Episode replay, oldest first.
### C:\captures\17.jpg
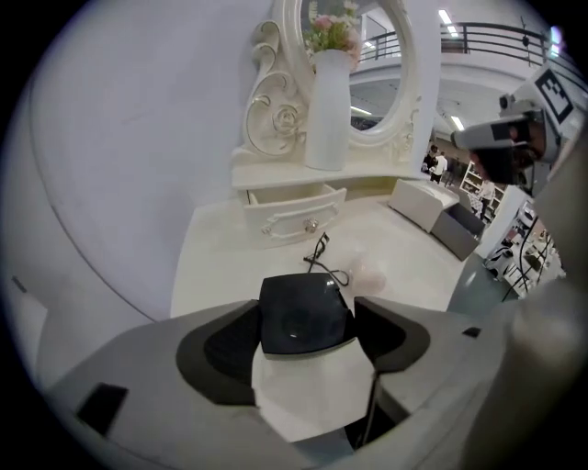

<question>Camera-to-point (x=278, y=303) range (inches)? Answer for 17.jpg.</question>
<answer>Its depth is about 4.2 inches.</answer>
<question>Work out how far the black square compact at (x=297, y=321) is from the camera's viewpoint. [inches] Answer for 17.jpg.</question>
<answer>Roughly 3.8 inches from the viewpoint.</answer>
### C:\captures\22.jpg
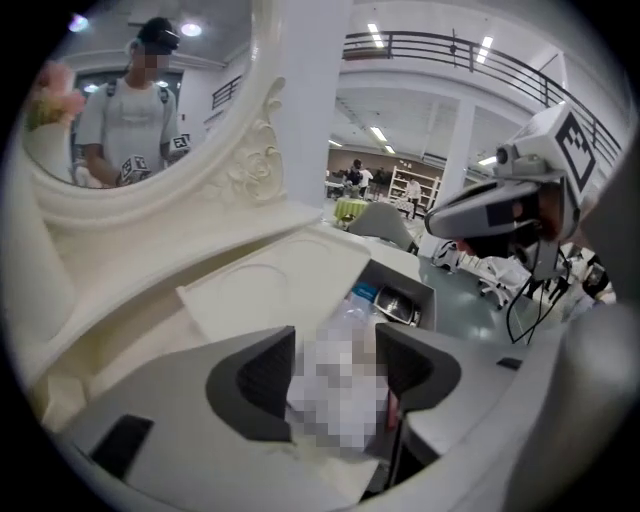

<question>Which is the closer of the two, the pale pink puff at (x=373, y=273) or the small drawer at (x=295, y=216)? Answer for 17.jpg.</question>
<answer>It's the pale pink puff.</answer>
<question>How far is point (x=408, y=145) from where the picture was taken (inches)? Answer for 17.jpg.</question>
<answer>Roughly 17.4 inches.</answer>
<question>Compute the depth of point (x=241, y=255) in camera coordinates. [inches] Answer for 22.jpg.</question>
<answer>Close to 8.7 inches.</answer>
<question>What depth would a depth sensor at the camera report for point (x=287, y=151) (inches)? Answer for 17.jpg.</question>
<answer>Depth: 11.7 inches.</answer>
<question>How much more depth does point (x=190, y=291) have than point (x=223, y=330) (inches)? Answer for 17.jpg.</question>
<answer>That's about 3.3 inches.</answer>
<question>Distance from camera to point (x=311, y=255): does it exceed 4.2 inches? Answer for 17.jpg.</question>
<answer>Yes</answer>
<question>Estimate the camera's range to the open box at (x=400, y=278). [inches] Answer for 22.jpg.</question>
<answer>9.3 inches, roughly.</answer>
